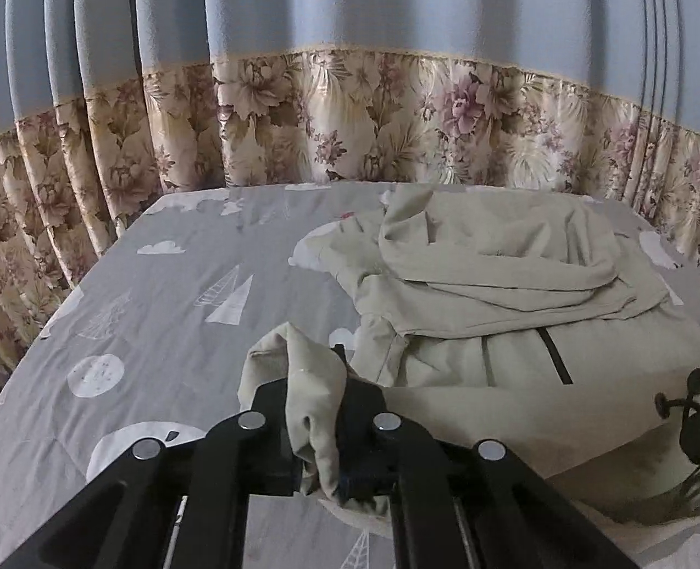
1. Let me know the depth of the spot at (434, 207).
Approximately 431 millimetres
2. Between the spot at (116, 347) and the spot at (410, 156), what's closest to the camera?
The spot at (116, 347)
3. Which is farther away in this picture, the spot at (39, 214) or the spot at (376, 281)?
The spot at (39, 214)
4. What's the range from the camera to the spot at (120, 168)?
Approximately 560 millimetres
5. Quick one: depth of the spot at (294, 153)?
Approximately 670 millimetres
